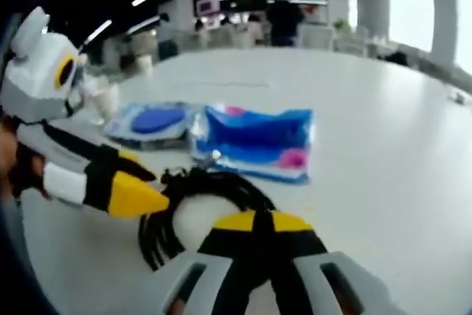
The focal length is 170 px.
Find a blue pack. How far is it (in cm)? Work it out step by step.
Pixel: (267, 145)
Opposite edges: (191, 141), (310, 146)
Size in the image = sqrt((310 - 191)^2 + (146 - 141)^2) = 119 px
Actual size: about 13.1 cm
Distance from the camera = focal length * actual size / size in the image = 170 * 13.1 / 119 = 18.7 cm
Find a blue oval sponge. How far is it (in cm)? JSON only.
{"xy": [155, 119], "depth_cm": 24.2}
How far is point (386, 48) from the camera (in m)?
2.02
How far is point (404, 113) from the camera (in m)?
0.26
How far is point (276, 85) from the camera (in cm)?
36.7
